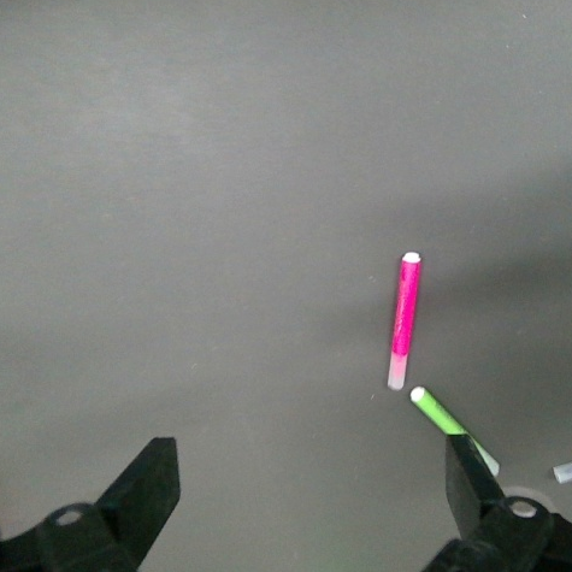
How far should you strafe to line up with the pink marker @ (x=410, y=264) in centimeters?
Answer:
Right 7 cm
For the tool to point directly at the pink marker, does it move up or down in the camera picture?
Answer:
Up
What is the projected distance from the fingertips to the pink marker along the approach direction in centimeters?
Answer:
About 25 cm
